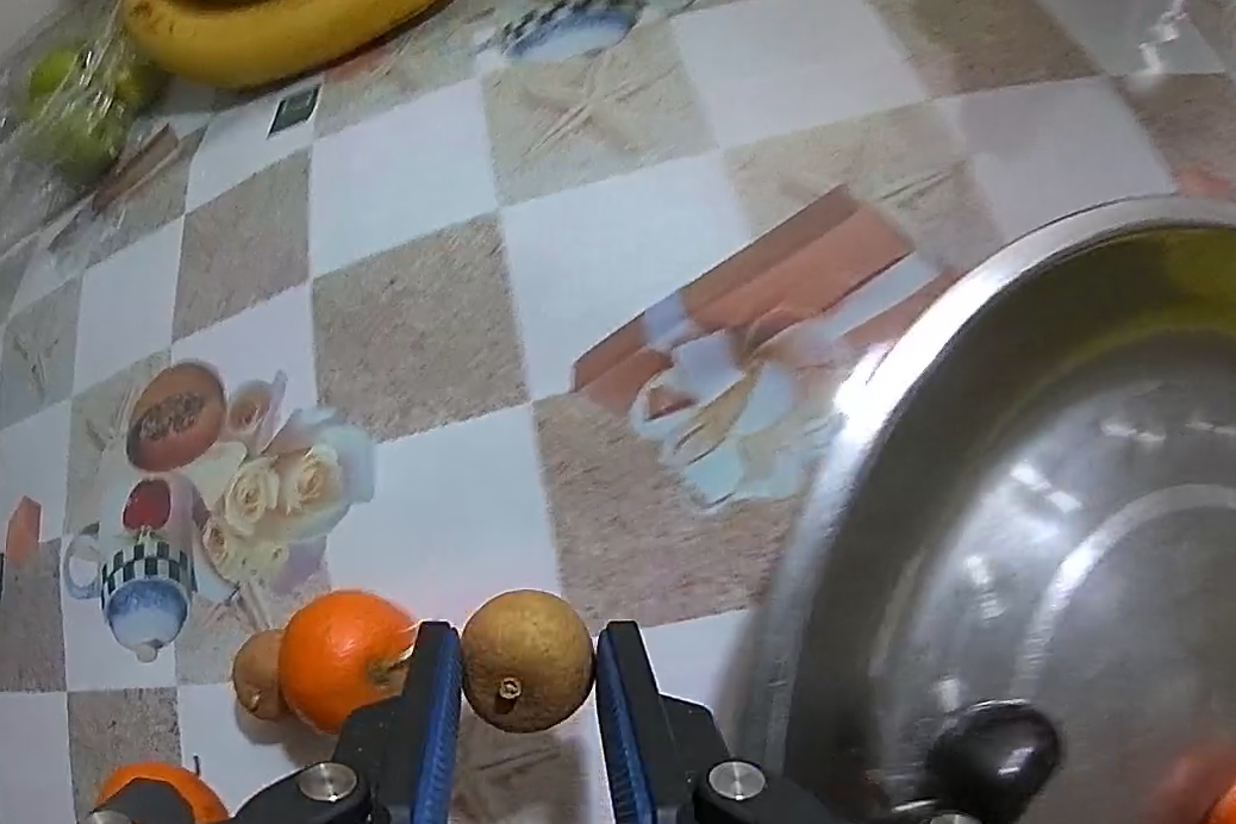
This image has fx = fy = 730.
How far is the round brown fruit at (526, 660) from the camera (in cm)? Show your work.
Physical size ≈ 2.6 cm
Endpoints: (526, 590), (526, 734)
Apparent size = 734 − 590 = 144 px
Distance from the camera = focal length × physical size ÷ apparent size = 730 × 2.6 ÷ 144 = 13.2 cm
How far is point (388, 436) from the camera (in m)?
0.201
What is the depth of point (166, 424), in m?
0.238
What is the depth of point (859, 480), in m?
0.126
